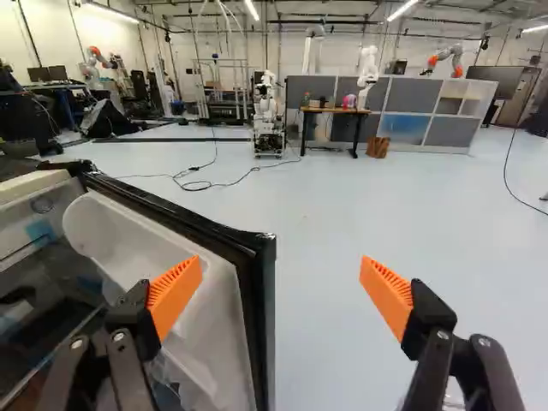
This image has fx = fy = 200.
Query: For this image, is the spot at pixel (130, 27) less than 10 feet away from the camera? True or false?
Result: False.
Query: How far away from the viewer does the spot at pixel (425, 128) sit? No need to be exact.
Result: Approx. 12 feet.
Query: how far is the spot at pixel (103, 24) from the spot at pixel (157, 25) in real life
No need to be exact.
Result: Approx. 5 feet.
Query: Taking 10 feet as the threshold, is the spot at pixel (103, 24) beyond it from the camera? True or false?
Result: True.
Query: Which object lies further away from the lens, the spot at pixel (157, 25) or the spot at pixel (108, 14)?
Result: The spot at pixel (157, 25).
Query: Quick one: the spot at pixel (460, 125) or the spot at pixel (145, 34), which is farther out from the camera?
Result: The spot at pixel (145, 34).
